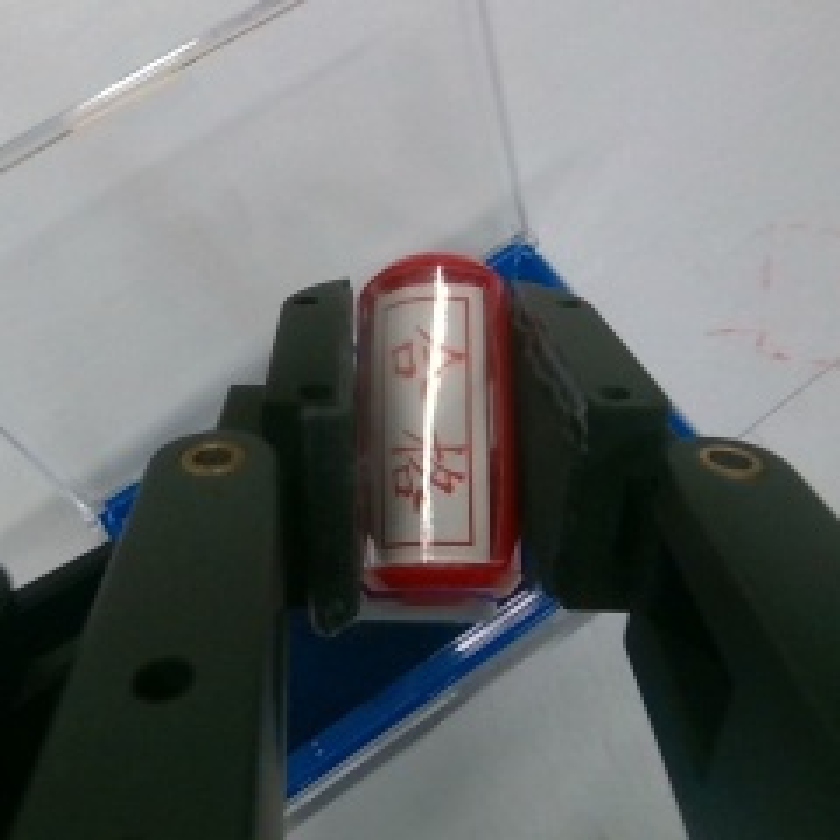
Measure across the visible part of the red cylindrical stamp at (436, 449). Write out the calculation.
True span ≈ 4.7 cm
Edge pixels: (429, 256), (443, 599)
Span in the image = sqrt((443 - 429)^2 + (599 - 256)^2) = 343 px
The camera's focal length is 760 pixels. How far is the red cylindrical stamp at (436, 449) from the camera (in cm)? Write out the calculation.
Distance from the camera = focal length * true span / span in the image = 760 * 4.7 / 343 = 10.4 cm
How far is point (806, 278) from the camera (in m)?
0.210
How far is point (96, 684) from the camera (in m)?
0.053
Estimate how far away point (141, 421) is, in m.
0.216
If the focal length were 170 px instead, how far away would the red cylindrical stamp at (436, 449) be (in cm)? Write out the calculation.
Distance from the camera = focal length * true span / span in the image = 170 * 4.7 / 343 = 2.3 cm
